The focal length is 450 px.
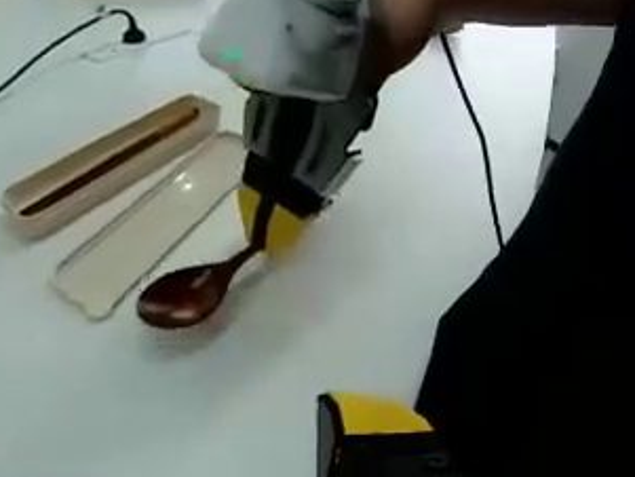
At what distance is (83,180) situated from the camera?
0.339 meters

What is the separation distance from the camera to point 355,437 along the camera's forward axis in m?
0.096

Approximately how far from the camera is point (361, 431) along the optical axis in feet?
0.325

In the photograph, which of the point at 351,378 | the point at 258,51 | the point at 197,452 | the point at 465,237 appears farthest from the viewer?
the point at 465,237

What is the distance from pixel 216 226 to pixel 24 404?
0.194 meters

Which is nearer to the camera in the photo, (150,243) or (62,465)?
(62,465)

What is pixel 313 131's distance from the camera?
24.9 cm

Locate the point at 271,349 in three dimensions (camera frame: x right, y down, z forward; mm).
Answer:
(-27, 70, 277)

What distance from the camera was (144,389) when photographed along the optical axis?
23.7cm

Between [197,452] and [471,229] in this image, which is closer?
[197,452]

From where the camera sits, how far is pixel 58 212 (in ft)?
1.003

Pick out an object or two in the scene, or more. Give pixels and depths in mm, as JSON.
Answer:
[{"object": "beige lid", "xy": [155, 226], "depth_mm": 328}, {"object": "spoon", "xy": [193, 292], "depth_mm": 254}]

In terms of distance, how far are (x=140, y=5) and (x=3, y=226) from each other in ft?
2.042

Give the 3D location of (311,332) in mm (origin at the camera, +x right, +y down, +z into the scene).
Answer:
(-2, 61, 291)

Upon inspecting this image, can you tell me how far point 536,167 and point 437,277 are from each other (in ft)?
0.902

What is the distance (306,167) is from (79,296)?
17.3 centimetres

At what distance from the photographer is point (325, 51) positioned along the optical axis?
0.592 feet

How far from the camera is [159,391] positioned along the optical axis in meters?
0.238
